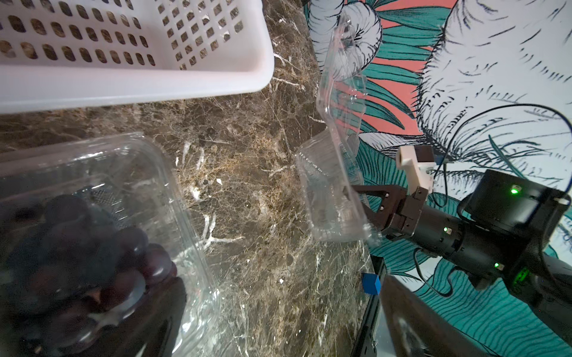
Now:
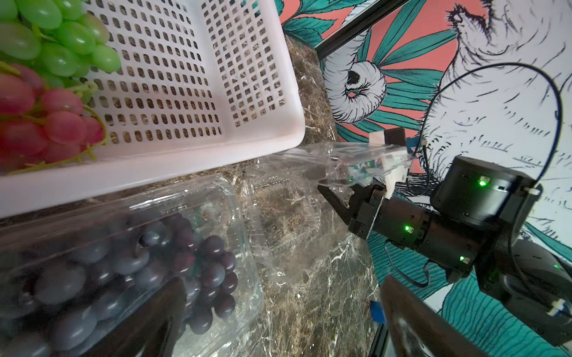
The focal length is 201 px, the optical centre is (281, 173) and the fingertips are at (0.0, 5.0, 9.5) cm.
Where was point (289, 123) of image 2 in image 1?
[250, 57]
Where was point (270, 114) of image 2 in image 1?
[225, 47]
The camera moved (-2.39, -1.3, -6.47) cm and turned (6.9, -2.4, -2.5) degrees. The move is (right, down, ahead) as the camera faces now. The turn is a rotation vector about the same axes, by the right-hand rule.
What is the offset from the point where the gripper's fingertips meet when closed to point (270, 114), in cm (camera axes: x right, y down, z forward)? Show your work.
Same point in image 1: (225, 47)
Lens distortion: small
Without the rotation = (225, 47) rotated by (-6.9, 2.4, 2.5) degrees = (242, 78)
Shift in y = 78 - 114 = -36 px
Pixels from centre = 78 - 173 = -95 px
Depth = (focal length · move down - pixels from centre · move ahead) / shift = (201 · (-1.3) - (-95) · (-6.47)) / (-36) = (-261.3 - 614.65) / (-36) = -875.95 / (-36) = 24.3 cm
Right of the camera ≈ -1.2 cm
Down from the camera ≈ -6.6 cm
From the fingertips = (right, down, depth) - fingertips = (-1.2, -6.6, 24.3) - (0.0, 5.0, 9.5) = (-1.2, -11.6, 14.8) cm
Would the fingertips close on that exact spot? no
